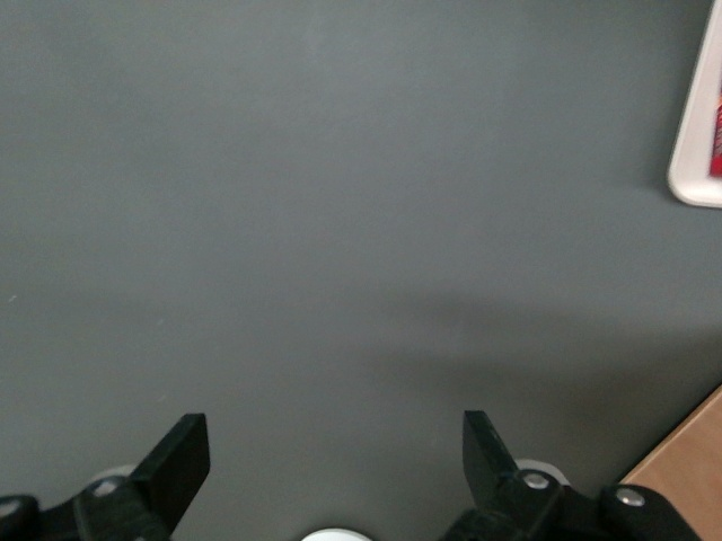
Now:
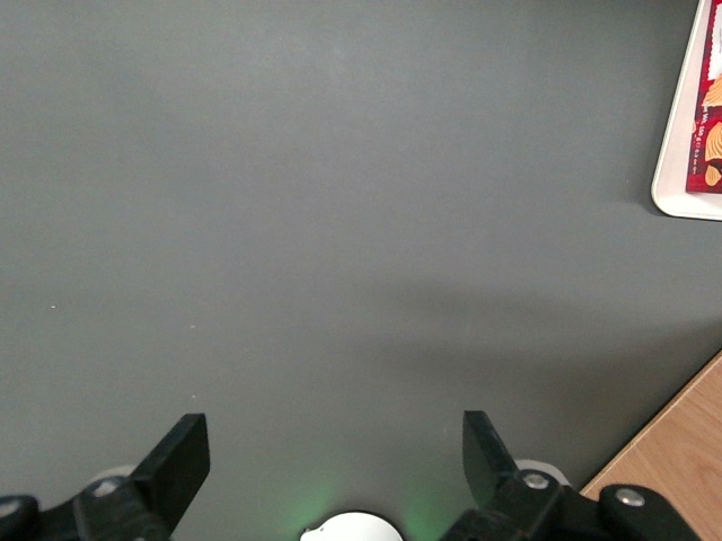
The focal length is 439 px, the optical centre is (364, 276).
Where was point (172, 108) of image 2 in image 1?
[136, 83]
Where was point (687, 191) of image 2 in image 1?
[710, 175]
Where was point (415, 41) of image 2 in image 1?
[401, 6]
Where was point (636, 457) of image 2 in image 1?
[650, 478]
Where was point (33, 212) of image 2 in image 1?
out of view
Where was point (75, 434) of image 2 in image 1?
[36, 438]
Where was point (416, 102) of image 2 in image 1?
[402, 74]
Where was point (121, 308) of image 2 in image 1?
[84, 302]
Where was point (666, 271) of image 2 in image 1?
[684, 267]
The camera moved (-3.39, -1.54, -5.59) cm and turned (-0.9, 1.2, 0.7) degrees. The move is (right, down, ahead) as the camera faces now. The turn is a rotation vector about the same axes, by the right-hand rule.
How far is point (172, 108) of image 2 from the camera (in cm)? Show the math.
In image 1: (136, 83)
Lens distortion: small
Without the rotation = (136, 83) rotated by (0.9, -1.2, -0.7) degrees = (120, 75)
Shift in x = 120 - 172 = -52 px
Pixels from centre = 120 - 364 = -244 px
Depth = (focal length × move right - pixels from centre × move ahead) / shift = (439 × (-3.39) - (-244) × (-5.59)) / (-52) = (-1488.21 - 1363.96) / (-52) = -2852.17 / (-52) = 54.8 cm
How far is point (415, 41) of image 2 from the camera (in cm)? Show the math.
In image 1: (401, 6)
Lens distortion: small
Without the rotation = (401, 6) rotated by (0.9, -1.2, -0.7) degrees = (389, -4)
Shift in y = -4 - 41 = -45 px
Pixels from centre = -4 - 276 = -280 px
Depth = (focal length × move down - pixels from centre × move ahead) / shift = (439 × (-1.54) - (-280) × (-5.59)) / (-45) = (-676.06 - 1565.2) / (-45) = -2241.26 / (-45) = 49.8 cm
